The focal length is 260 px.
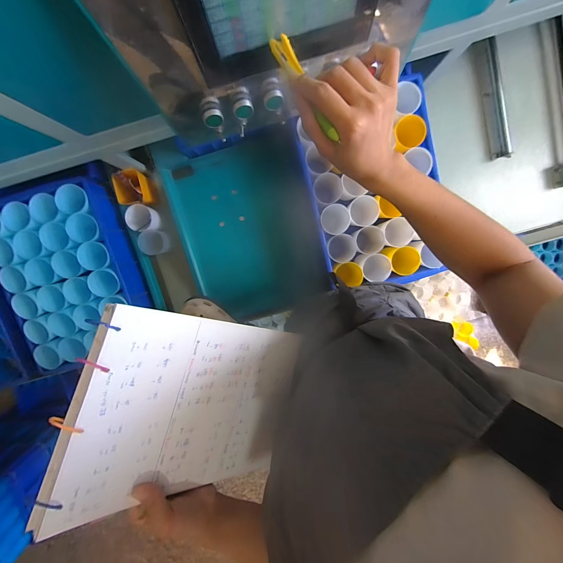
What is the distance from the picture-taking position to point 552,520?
133 mm

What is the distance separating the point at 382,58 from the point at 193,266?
55.1 centimetres

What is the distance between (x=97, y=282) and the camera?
59.5cm

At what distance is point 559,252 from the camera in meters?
1.15

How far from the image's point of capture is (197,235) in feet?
2.18

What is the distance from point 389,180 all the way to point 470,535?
0.978ft

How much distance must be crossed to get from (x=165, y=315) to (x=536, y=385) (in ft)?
1.00

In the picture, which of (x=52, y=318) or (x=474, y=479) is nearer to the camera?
(x=474, y=479)

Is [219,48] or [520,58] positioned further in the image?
[520,58]

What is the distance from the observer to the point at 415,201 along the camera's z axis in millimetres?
306

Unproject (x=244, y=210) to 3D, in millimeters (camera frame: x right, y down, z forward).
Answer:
(-94, -179, 670)

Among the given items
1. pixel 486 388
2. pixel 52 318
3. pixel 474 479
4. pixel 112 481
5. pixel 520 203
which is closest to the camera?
pixel 474 479

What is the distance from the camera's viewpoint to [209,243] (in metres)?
0.68

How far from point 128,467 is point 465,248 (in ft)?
1.46

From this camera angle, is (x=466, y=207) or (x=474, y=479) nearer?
(x=474, y=479)

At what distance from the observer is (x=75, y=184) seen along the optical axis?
0.56 meters

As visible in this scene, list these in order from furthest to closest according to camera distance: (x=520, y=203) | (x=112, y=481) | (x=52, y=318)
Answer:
(x=520, y=203), (x=52, y=318), (x=112, y=481)

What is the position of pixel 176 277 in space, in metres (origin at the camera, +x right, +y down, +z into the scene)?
(-0.299, -0.011, 0.756)

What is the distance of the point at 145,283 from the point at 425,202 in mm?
645

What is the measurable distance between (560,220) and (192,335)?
3.220ft

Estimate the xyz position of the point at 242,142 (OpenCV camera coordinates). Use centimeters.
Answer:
(-9.3, -32.9, 62.6)

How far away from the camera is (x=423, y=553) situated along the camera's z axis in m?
0.15

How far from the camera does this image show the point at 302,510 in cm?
21.8
